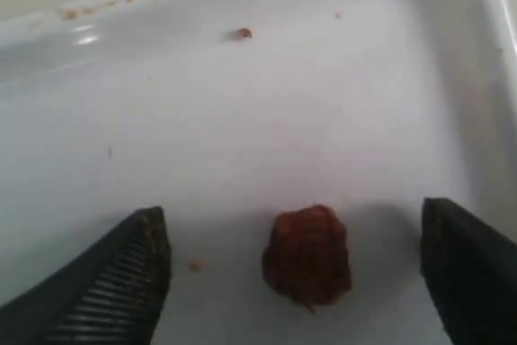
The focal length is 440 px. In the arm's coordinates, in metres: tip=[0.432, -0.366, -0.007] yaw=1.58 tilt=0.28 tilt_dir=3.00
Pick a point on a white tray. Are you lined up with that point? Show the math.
White tray: at (376, 95)
Going straight down, the gripper lands at: (292, 235)
Offset right in the picture ≈ 0.024 m
Offset up in the picture ≈ 0.038 m
Picture right, in the arm's axes = (cos(yaw), sin(yaw)) = (cos(1.58), sin(1.58)) = (-0.009, 1.000)
Picture up, in the arm's axes = (-sin(yaw), cos(yaw)) = (-1.000, -0.009)
Move = offset right × picture right + offset up × picture up = 0.024 × (-0.009, 1.000) + 0.038 × (-1.000, -0.009) = (-0.038, 0.024) m
New position = tip + move = (0.432, -0.366) + (-0.038, 0.024) = (0.394, -0.342) m
Length of the move = √((-0.038)² + 0.024²) = 0.045 m
Lined up (within 0.02 m)? 0.045 ≥ 0.02, so no
